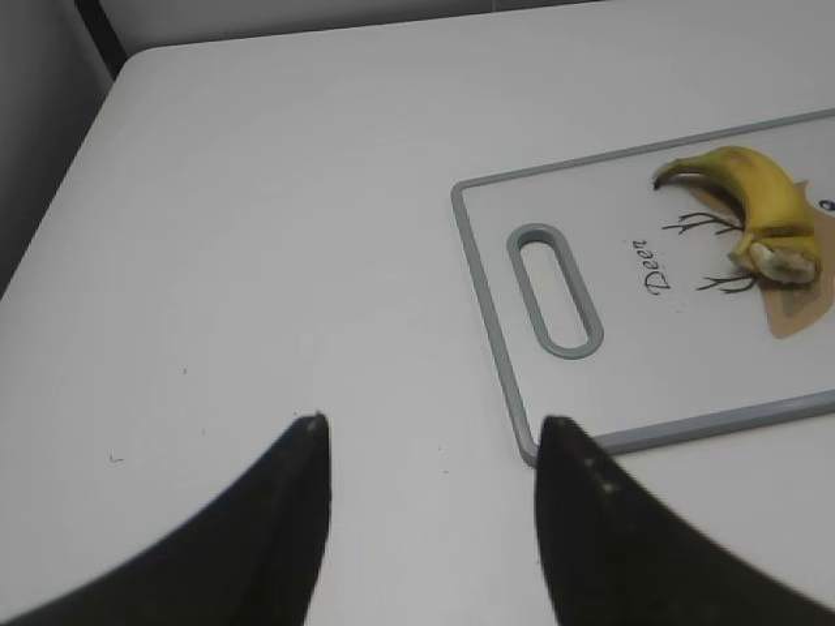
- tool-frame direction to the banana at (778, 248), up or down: down
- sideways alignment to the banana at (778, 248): 21.1cm to the right
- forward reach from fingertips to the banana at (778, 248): 27.5cm
